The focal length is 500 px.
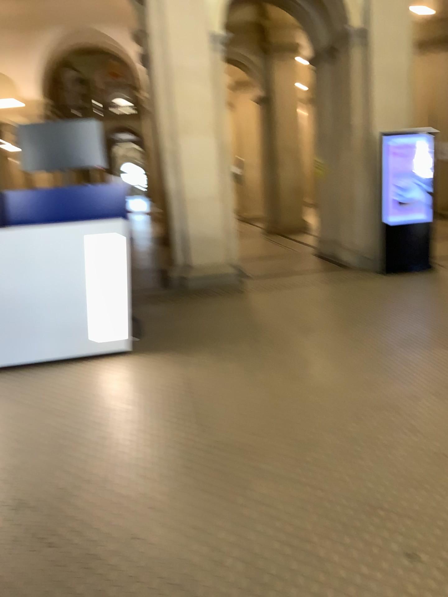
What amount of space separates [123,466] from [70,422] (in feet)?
2.31

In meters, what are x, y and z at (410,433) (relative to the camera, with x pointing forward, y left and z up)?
(2.67, -0.99, -0.73)

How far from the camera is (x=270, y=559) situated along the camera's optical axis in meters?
1.88

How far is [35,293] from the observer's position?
4094 mm

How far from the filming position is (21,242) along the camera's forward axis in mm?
3986

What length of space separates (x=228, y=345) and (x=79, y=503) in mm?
2185

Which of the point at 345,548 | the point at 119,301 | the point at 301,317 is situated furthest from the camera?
the point at 301,317

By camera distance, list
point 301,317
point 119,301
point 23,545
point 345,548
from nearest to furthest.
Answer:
point 345,548 < point 23,545 < point 119,301 < point 301,317

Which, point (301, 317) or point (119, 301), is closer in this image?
point (119, 301)

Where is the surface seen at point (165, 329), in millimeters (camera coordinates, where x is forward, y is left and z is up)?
(4891, 580, -314)

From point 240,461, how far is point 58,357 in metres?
2.30

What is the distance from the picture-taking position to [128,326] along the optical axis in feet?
14.3

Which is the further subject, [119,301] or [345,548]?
[119,301]

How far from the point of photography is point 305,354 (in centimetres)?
394

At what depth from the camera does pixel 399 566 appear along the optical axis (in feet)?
5.93

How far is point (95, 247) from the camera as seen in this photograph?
411cm

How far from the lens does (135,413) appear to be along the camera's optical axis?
3.19 metres

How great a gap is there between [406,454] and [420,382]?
91 centimetres

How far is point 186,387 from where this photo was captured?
3512 mm

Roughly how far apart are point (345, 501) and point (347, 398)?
3.33 feet

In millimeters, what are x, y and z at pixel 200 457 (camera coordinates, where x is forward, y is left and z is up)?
(2619, 127, -841)

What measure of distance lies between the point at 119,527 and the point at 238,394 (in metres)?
1.35
